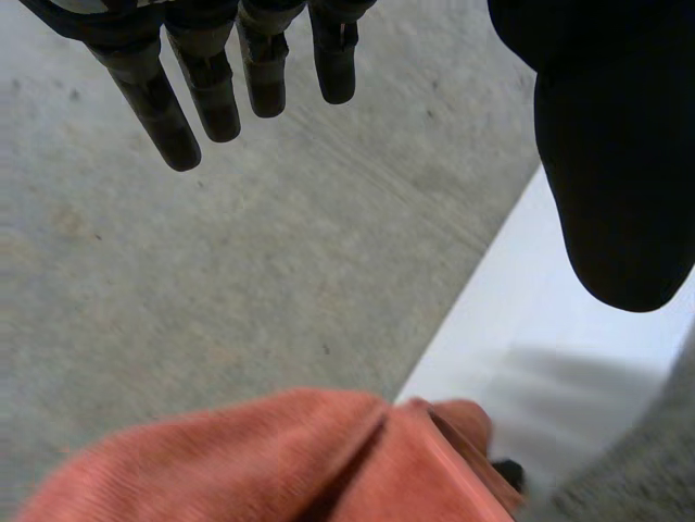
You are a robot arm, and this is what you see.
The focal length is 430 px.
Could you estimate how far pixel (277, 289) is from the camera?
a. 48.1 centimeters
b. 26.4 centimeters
a. 48.1 centimeters
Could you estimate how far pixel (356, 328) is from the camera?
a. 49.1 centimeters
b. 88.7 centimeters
a. 49.1 centimeters
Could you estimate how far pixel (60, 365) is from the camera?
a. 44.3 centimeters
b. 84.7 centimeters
a. 44.3 centimeters
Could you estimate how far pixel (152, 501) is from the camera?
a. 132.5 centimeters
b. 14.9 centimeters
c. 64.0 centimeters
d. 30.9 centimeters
b. 14.9 centimeters
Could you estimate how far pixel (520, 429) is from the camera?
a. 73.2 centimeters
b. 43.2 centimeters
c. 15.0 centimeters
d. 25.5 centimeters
d. 25.5 centimeters
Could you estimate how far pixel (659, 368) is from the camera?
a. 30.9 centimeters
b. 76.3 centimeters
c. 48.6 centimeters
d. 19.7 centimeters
d. 19.7 centimeters
